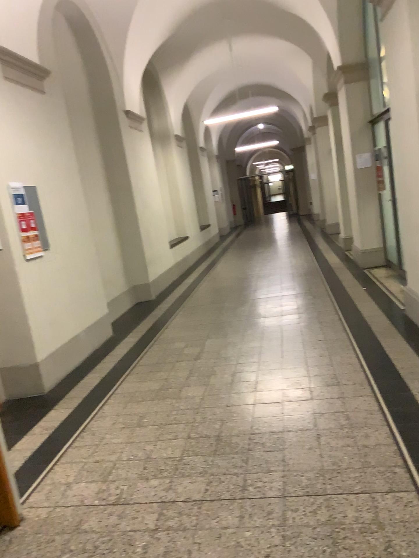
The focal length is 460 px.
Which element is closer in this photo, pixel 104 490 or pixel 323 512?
pixel 323 512

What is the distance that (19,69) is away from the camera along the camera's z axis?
422 centimetres

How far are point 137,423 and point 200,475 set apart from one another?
34.1 inches

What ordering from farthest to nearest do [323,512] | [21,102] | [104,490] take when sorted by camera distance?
[21,102] > [104,490] > [323,512]

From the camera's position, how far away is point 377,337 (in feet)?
12.6

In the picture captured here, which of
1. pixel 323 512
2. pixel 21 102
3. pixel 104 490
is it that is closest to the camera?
pixel 323 512

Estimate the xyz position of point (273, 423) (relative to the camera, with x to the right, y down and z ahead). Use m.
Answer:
(0.41, 0.96, 2.96)

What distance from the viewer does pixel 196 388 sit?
370 centimetres

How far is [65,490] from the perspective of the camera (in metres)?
2.57

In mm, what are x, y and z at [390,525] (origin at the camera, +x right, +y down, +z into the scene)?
(767, 1065, 1951)

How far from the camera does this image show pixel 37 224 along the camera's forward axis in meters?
4.22

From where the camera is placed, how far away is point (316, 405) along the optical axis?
10.1ft

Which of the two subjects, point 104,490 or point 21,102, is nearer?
point 104,490

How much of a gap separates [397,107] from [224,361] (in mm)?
2795

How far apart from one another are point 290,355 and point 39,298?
7.56 ft

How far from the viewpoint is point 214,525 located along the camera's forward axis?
2119 mm

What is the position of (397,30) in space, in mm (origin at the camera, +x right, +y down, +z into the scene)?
(1569, -2018, 3852)

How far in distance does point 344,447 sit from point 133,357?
263 cm

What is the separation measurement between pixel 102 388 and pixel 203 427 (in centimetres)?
131

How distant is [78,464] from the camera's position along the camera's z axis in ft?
9.25

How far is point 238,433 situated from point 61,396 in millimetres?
1802

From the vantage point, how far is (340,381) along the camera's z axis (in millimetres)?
3389
